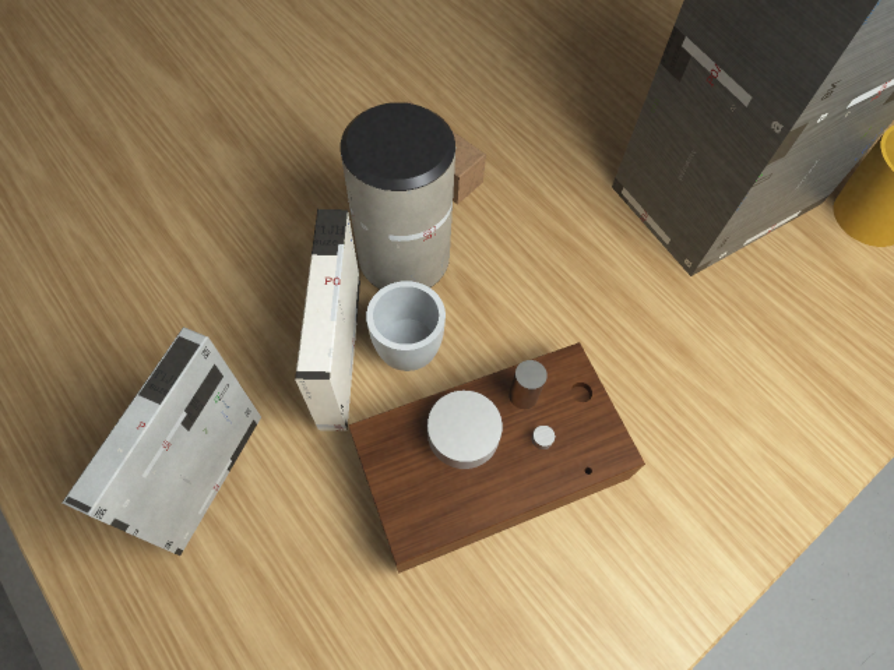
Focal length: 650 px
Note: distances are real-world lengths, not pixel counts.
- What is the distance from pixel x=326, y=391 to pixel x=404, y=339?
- 10.0 cm
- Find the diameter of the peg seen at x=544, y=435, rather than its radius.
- 1.2 cm
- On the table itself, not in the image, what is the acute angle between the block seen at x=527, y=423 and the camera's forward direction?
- 65 deg
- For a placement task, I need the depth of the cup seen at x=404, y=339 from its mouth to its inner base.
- 3.8 cm
